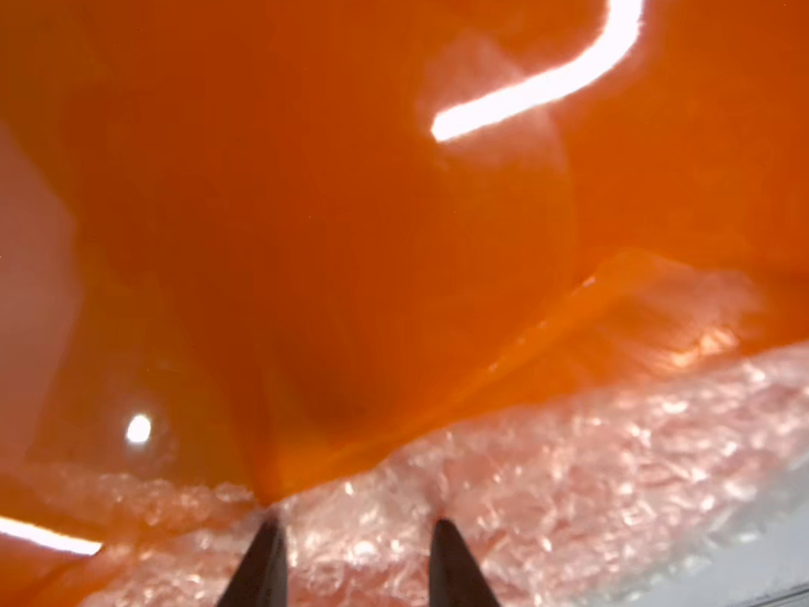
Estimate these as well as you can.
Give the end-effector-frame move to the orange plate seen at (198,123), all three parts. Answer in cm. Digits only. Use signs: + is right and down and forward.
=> [-2.0, -7.4, -0.3]
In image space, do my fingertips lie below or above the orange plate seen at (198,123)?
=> below
